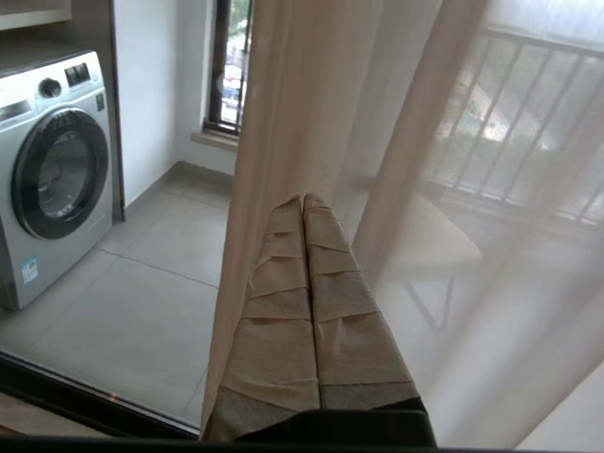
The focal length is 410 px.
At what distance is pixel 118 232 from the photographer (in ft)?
6.166

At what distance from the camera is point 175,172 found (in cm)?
233.4

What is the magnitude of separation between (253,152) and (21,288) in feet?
4.569

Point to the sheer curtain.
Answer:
(525, 251)

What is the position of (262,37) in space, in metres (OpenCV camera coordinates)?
(-0.033, -0.157, 0.338)

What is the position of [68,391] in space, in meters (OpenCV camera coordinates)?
(-0.702, 0.495, 1.159)

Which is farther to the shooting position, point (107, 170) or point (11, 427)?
point (107, 170)

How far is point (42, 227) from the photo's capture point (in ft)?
4.432

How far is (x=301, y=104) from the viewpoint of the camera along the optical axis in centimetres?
36.7

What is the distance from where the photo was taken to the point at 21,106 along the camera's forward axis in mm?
1160

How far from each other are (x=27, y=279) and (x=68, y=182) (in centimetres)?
38.1

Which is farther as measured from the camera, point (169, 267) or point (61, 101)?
point (169, 267)

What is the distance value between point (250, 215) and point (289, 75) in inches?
5.74

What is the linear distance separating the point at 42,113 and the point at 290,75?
4.001ft

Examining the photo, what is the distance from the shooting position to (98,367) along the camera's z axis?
1.337 m

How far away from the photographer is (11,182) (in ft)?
3.868

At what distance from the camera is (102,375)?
1.314 metres

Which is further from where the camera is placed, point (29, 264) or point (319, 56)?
point (29, 264)
